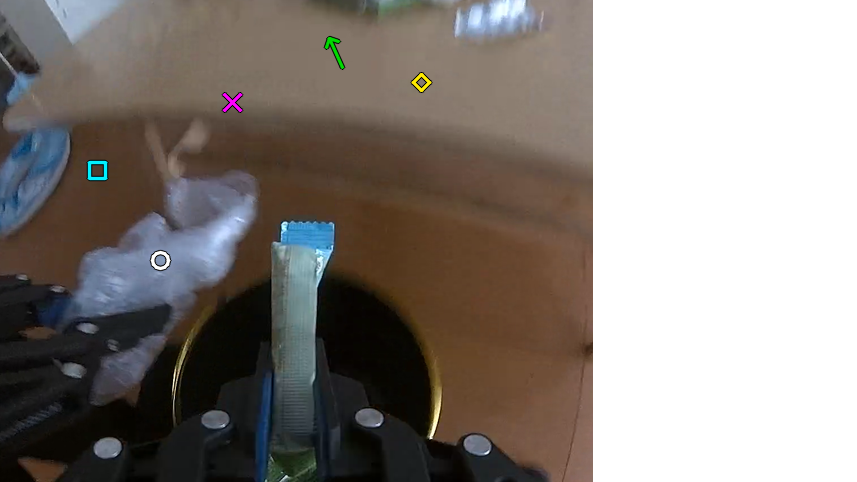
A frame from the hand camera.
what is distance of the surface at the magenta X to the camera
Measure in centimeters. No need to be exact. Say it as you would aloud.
nineteen centimetres

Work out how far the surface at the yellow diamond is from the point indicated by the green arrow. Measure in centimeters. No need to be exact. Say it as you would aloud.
eight centimetres

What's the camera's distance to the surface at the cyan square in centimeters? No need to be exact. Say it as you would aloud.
ninety-six centimetres

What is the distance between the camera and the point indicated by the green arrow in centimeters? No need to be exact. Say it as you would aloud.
twenty-one centimetres

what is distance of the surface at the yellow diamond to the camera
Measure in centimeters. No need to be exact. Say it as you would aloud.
seventeen centimetres

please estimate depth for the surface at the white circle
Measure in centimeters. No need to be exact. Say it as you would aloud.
fifteen centimetres

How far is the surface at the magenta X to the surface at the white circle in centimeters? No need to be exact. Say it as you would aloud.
ten centimetres

